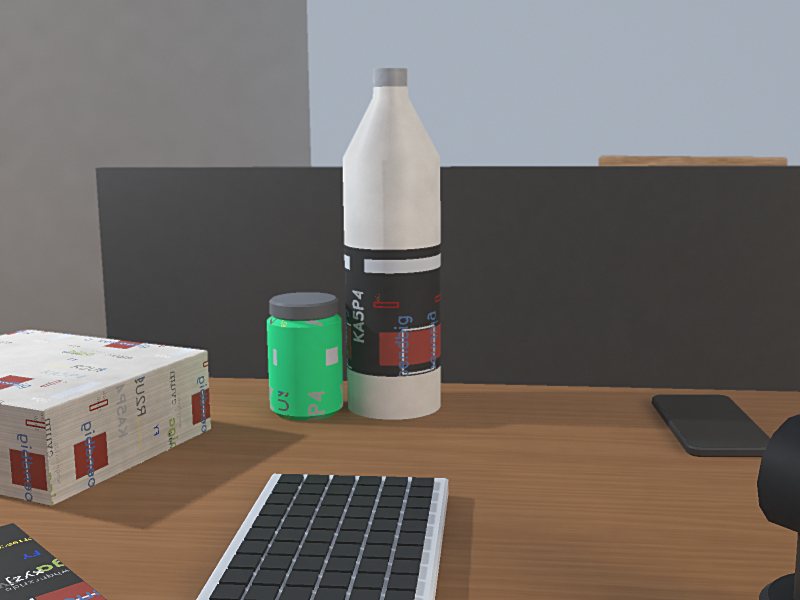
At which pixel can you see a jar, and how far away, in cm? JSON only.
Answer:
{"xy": [305, 356], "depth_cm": 88.5}

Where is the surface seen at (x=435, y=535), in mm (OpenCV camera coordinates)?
(22, 148, 626)

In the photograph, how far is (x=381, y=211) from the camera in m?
0.868

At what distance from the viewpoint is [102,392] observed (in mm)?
751

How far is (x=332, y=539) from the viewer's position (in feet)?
2.033

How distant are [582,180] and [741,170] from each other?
0.651ft

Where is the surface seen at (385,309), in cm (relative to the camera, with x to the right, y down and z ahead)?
(-1.3, 0.8, 88.4)

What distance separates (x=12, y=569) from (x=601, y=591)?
13.53 inches

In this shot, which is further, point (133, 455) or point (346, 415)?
point (346, 415)

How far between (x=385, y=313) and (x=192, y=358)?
17.2cm

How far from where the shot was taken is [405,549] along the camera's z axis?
1.967ft

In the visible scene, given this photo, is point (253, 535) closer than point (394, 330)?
Yes

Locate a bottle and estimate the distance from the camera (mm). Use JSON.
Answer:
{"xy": [392, 258], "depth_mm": 875}

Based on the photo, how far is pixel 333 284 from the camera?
4.452 ft

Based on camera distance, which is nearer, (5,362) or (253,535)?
(253,535)

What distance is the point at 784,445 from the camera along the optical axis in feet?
1.593

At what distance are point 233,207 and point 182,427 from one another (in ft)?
1.848

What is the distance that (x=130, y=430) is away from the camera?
2.568 feet

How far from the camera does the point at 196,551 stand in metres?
0.639
